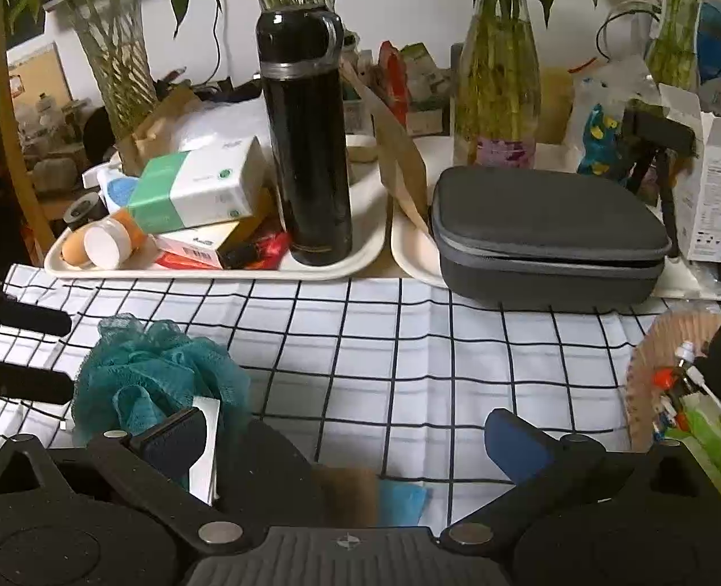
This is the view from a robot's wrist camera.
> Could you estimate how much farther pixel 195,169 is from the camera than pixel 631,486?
33.5 centimeters.
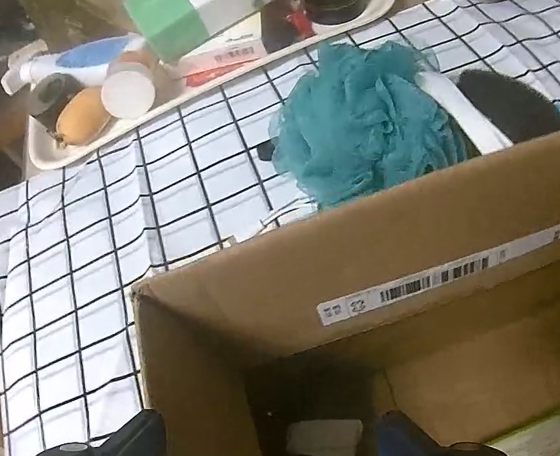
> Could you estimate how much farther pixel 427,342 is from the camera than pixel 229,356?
5.9 centimeters.
